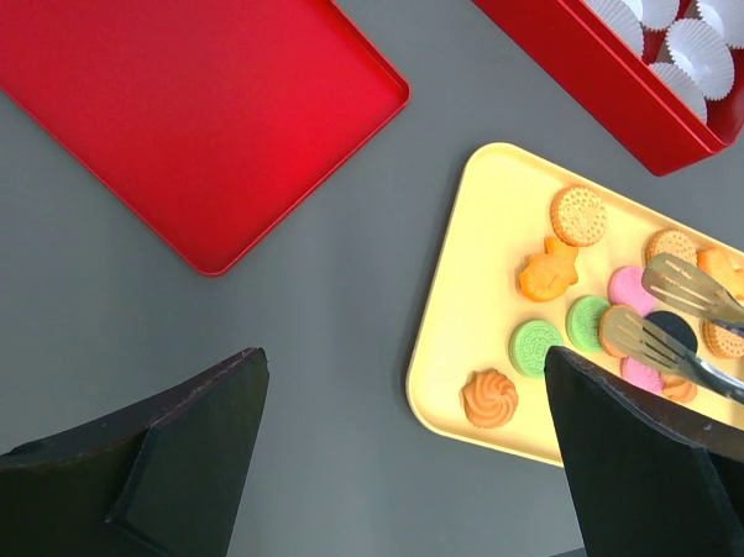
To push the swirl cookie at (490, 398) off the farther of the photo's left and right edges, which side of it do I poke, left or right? right
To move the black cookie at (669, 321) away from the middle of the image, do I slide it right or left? right
